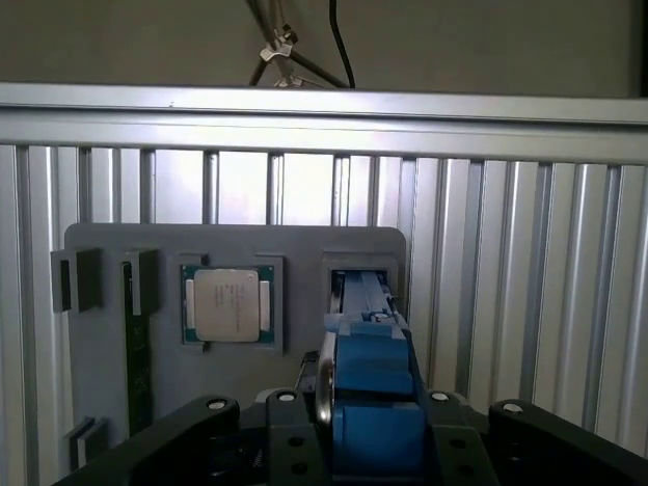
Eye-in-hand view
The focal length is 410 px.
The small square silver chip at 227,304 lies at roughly twenty-three centimetres from the camera.
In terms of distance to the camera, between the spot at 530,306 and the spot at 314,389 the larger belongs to the spot at 530,306.
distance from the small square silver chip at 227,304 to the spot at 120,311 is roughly six centimetres
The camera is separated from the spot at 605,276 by twenty-four centimetres.
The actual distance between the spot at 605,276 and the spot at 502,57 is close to ninety-four centimetres.
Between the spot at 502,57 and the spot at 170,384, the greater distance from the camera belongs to the spot at 502,57.
